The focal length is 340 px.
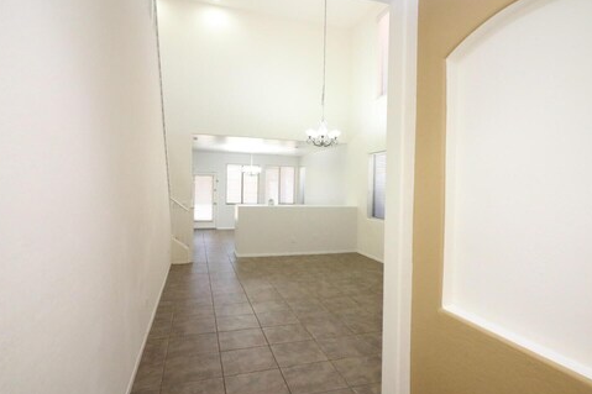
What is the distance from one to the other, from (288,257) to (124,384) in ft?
17.4

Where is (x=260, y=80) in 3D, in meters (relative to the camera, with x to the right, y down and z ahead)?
(-0.82, -2.81, 8.33)

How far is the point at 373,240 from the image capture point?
747cm

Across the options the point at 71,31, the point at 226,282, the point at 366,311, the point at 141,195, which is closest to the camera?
the point at 71,31

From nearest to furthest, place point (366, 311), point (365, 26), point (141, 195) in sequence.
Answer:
1. point (141, 195)
2. point (366, 311)
3. point (365, 26)

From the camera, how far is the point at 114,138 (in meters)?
2.25

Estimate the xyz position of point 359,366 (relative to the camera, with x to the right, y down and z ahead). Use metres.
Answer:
(0.57, 1.50, 2.94)

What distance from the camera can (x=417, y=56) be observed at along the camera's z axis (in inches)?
77.8

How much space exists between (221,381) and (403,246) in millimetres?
1888

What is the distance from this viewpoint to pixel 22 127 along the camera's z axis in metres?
1.15

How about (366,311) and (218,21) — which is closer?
(366,311)

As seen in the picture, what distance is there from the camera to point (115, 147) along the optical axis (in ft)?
7.50

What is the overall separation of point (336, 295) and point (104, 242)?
11.7 ft

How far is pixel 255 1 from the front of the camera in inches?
316

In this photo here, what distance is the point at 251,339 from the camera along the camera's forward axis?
3538 mm

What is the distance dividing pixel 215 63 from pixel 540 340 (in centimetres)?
830

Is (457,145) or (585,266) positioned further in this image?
(457,145)

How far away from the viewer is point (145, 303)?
139 inches

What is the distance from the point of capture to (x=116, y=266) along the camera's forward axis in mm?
2309

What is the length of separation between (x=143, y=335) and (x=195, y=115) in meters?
5.65

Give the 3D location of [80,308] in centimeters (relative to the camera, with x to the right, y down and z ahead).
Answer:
(-97, 51, 165)

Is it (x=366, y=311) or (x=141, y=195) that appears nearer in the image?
(x=141, y=195)

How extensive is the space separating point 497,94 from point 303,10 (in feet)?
25.6
